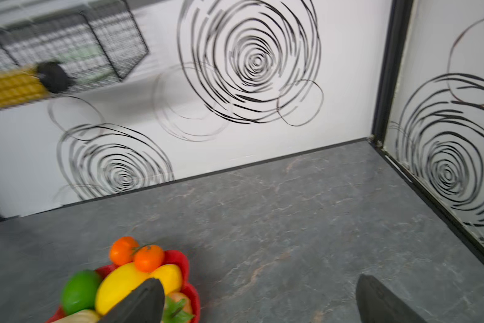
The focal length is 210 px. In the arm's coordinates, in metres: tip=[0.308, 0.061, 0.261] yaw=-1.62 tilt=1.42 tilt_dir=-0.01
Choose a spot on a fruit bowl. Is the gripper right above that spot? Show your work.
Fruit bowl: pixel (174, 257)
Spot straight below the gripper: below the image
Offset right in the image ≈ -0.188 m
Offset up in the image ≈ 0.159 m
Image right, in the arm's axes = (cos(yaw), sin(yaw)) = (cos(-1.62), sin(-1.62)) = (-0.049, -0.999)
Image up, in the arm's axes = (-sin(yaw), cos(yaw)) = (0.999, -0.049)
Move = offset right · image right + offset up · image up = -0.188 · (-0.049, -0.999) + 0.159 · (0.999, -0.049) = (0.168, 0.180) m
Goal = tip + move = (0.308, 0.061) + (0.168, 0.180) = (0.476, 0.241) m
Length of the move = √(0.168² + 0.180²) = 0.246 m
Lined up (within 0.02 m)? 0.246 ≥ 0.02, so no
